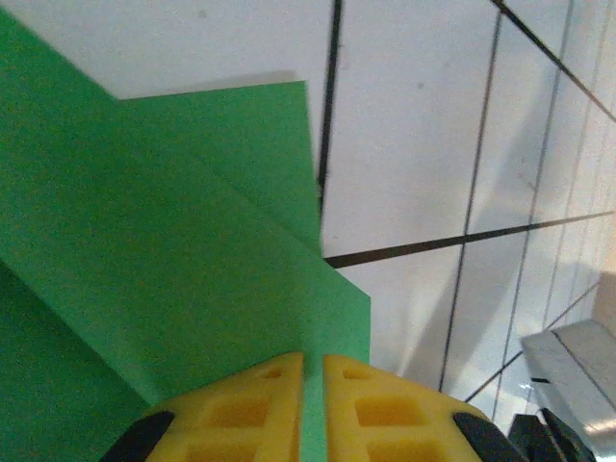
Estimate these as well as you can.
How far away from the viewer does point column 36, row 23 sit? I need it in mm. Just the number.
55
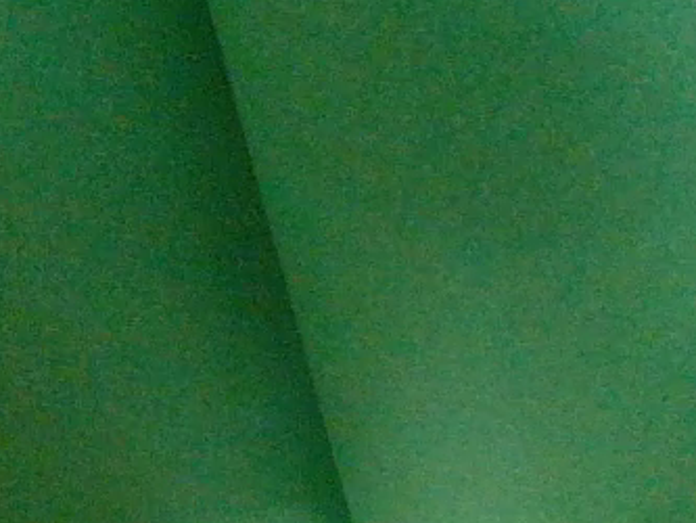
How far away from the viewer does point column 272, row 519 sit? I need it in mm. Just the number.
84
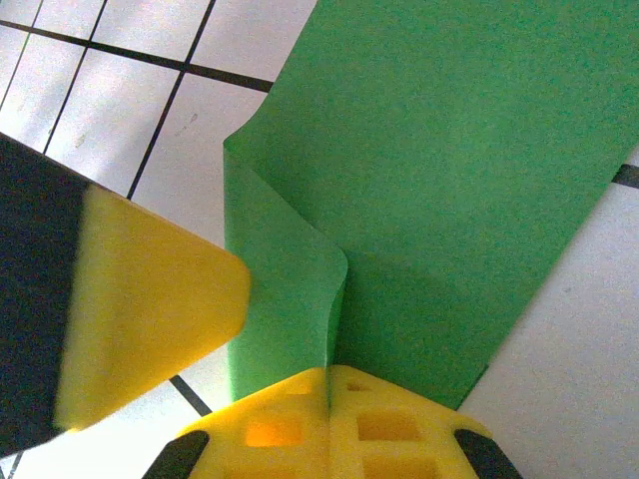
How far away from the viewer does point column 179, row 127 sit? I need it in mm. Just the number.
155
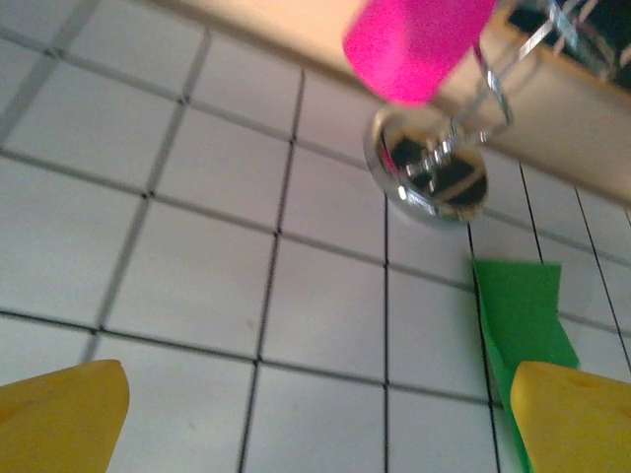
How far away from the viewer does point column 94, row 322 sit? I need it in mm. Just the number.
232
